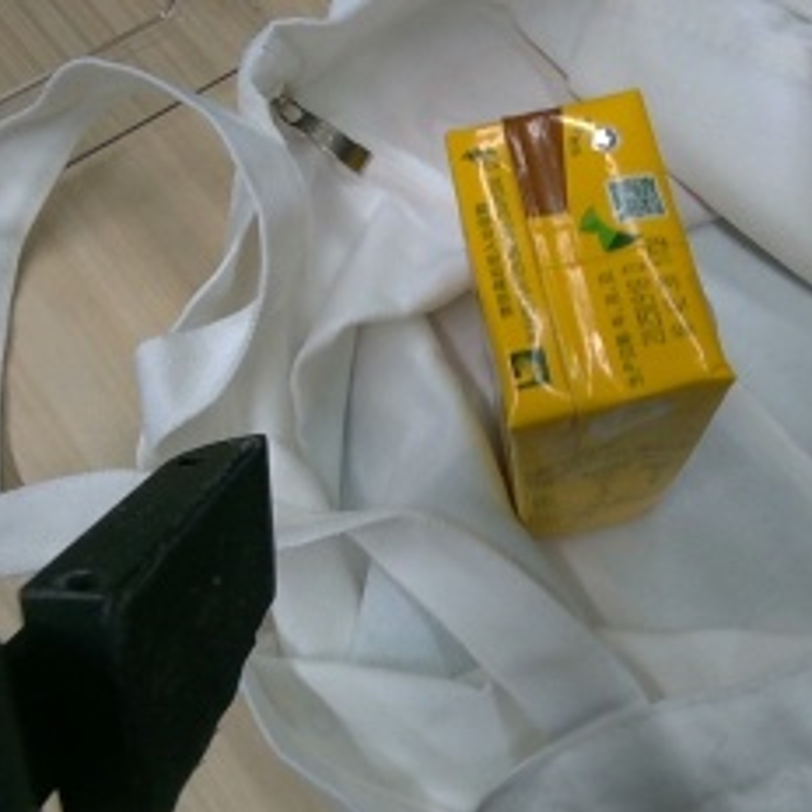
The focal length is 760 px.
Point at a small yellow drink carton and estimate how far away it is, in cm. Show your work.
Location: (607, 348)
Opposite edges: (490, 333), (703, 290)
Size in pixels = √((703 − 490)² + (333 − 290)²) = 217 px
Real size ≈ 3.8 cm
Depth = focal length × real size / size in pixels = 760 × 3.8 / 217 = 13.3 cm
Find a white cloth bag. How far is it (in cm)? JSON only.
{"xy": [621, 680], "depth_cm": 16.7}
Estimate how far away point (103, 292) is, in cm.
25.4
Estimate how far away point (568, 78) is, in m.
0.264
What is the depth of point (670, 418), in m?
0.143
